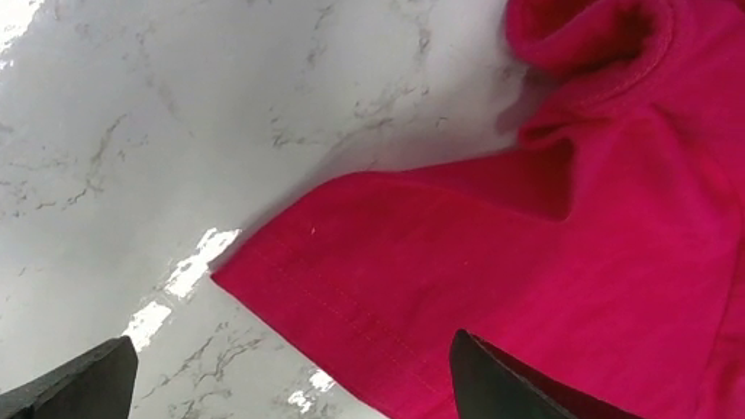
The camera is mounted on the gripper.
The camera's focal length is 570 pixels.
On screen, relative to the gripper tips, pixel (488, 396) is lower.
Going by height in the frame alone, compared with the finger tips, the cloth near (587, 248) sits higher.
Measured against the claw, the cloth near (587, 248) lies right.
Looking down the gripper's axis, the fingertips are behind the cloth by 5.8 cm.
